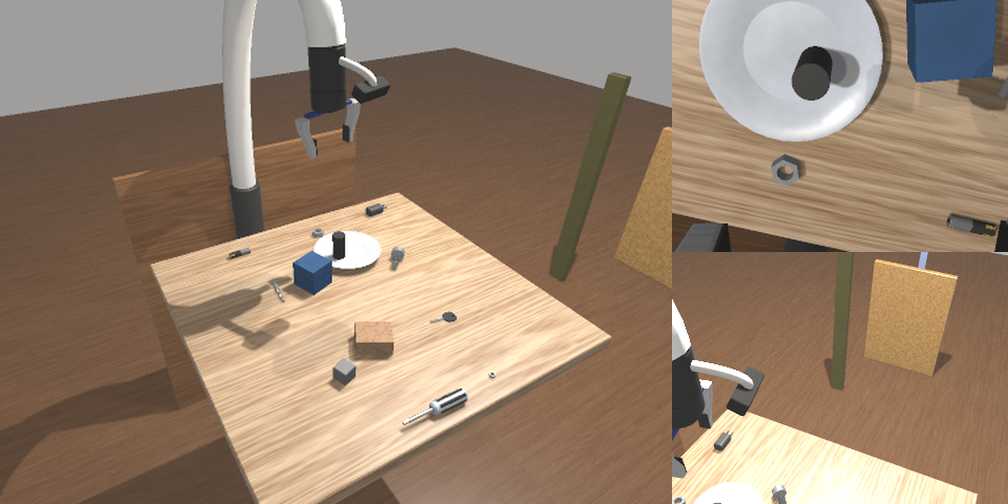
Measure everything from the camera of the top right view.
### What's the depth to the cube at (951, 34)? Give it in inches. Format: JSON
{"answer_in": 13.6}

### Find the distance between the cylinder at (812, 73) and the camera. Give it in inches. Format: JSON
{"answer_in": 14.0}

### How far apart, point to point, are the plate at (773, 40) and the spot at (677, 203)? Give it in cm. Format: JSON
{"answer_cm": 20.6}

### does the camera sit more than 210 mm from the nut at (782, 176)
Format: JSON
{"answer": true}

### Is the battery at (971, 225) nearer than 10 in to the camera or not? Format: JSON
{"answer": false}

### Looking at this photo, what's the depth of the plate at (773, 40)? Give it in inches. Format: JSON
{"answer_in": 16.0}

